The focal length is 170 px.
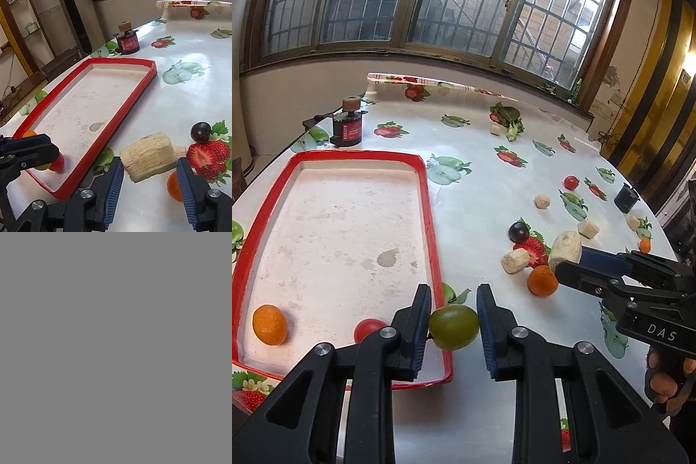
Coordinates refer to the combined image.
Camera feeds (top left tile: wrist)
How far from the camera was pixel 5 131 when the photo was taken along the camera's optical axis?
371 millimetres

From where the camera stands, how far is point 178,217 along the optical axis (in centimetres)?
15.1

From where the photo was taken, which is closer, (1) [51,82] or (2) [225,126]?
(2) [225,126]

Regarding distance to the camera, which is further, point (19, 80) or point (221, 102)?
point (19, 80)

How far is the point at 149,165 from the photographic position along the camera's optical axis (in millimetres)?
112

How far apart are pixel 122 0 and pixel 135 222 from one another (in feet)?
6.502

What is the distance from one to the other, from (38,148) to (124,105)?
0.495ft

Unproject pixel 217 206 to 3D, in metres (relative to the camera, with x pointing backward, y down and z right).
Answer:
(-0.059, 0.042, 0.044)

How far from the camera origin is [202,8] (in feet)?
1.559

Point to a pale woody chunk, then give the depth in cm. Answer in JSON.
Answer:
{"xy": [149, 159], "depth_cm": 11.2}

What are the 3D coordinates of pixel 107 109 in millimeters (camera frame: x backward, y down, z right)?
(-308, -11, -15)

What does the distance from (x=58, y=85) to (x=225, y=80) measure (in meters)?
0.363

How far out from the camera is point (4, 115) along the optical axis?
1524mm

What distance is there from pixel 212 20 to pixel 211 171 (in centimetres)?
54.9

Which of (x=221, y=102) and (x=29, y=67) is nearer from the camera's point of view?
(x=221, y=102)

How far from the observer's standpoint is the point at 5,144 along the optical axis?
0.512ft

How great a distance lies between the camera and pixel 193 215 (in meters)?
0.065

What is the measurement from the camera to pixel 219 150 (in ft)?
0.603
